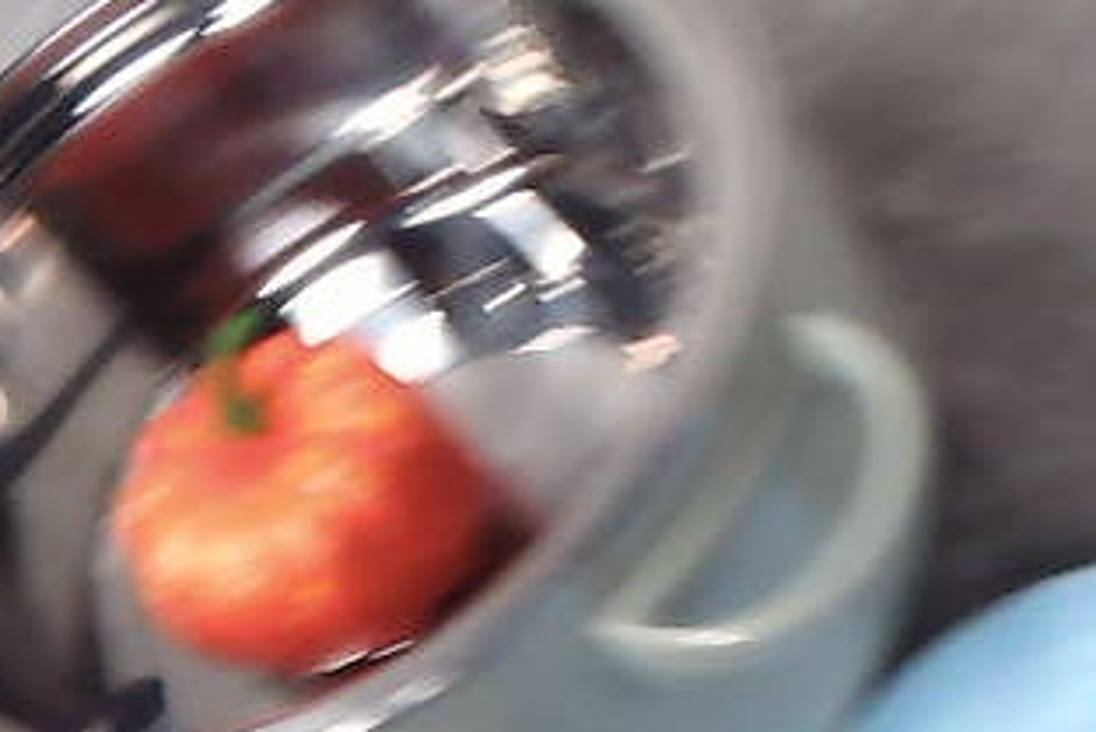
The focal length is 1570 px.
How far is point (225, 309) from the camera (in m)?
0.435
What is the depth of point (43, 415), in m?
0.405
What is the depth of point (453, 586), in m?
0.352
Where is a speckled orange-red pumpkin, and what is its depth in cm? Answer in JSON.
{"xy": [299, 499], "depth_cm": 33.4}
